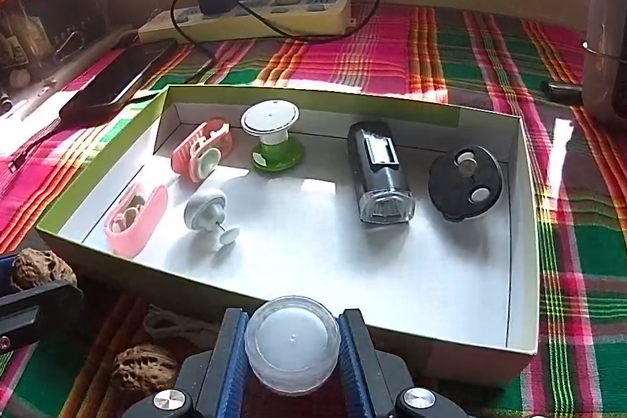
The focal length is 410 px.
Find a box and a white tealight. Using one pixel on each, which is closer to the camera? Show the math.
Box: at (450, 296), depth ≈ 17.3 cm
White tealight: at (292, 338), depth ≈ 11.1 cm
Comparison: 11.1 < 17.3
Answer: white tealight
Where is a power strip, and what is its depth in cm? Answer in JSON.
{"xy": [318, 13], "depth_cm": 38.3}
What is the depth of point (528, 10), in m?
0.398
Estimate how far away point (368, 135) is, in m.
0.223
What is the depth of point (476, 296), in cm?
17.0
